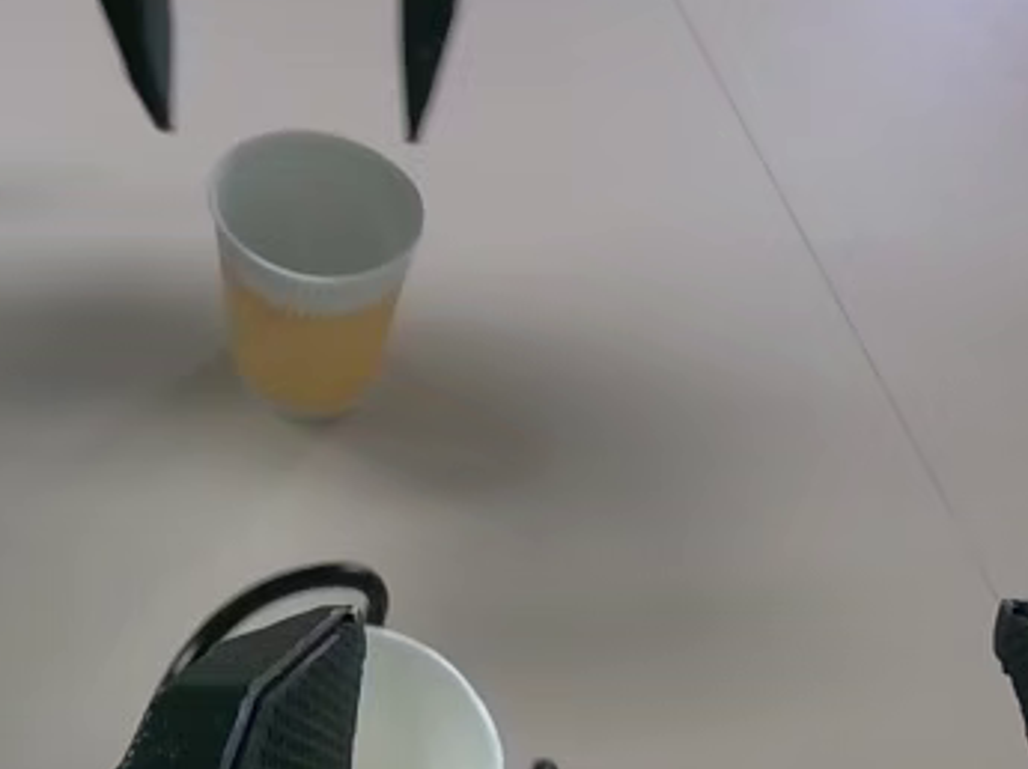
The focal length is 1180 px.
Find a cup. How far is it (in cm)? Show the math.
Pixel: (317, 219)
Edge pixels: (315, 132), (315, 415)
Apparent span = 415 - 132 = 283 px
Physical span ≈ 10.1 cm
Distance from the camera = focal length · physical span / apparent span = 1180 · 10.1 / 283 = 42.1 cm
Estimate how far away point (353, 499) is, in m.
0.428
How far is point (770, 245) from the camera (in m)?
0.560
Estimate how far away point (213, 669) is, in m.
0.085
